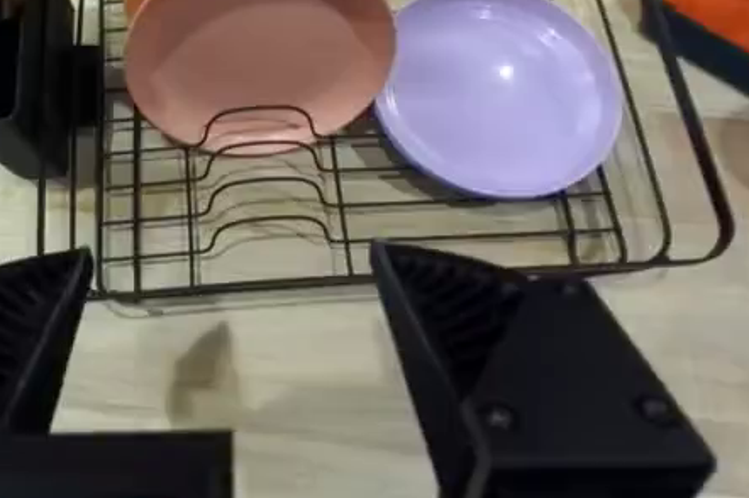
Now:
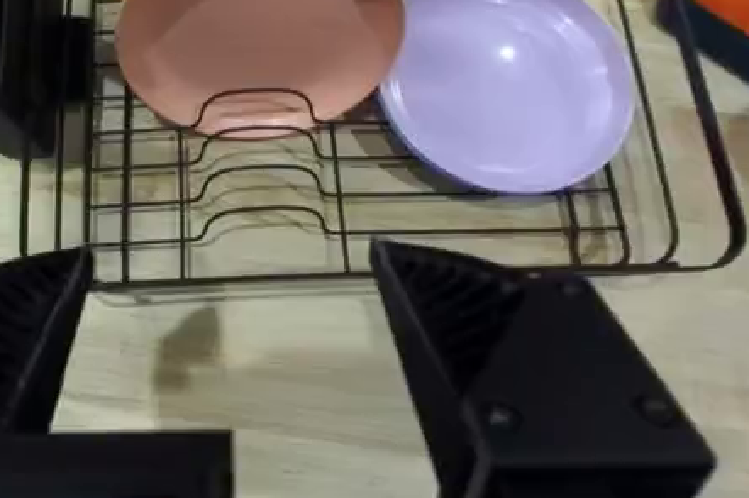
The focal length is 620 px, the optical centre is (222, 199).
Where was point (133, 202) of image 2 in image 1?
[143, 218]
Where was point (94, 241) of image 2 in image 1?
[106, 256]
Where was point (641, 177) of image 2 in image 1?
[633, 180]
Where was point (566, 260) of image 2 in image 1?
[565, 260]
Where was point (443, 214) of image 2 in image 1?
[442, 221]
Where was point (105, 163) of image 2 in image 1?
[116, 182]
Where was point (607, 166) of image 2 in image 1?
[600, 171]
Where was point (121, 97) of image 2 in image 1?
[130, 119]
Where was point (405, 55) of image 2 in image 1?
[399, 71]
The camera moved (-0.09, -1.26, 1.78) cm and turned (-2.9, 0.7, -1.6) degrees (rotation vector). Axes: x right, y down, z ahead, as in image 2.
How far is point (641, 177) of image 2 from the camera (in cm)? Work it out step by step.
In image 1: (633, 180)
Lens distortion: small
With the camera's turn undone = (633, 180) rotated by (2.9, -0.7, 1.6) degrees = (624, 160)
Shift in x = 624 − 641 = -17 px
Pixels from centre = 624 − 222 = 402 px
Depth = (focal length × move right − pixels from centre × move ahead) ÷ shift = (620 × (-0.09) − 402 × 1.78) ÷ (-17) = (-55.8 − 715.56) ÷ (-17) = -771.36 ÷ (-17) = 45.4 cm
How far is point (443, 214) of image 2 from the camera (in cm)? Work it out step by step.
In image 1: (442, 221)
Lens distortion: small
With the camera's turn undone = (442, 221) rotated by (2.9, -0.7, 1.6) degrees = (433, 196)
Shift in y = 196 − 214 = -18 px
Pixels from centre = 196 − 199 = -3 px
Depth = (focal length × move down − pixels from centre × move ahead) ÷ shift = (620 × (-1.26) − (-3) × 1.78) ÷ (-18) = (-781.2 − (-5.34)) ÷ (-18) = -775.86 ÷ (-18) = 43.1 cm
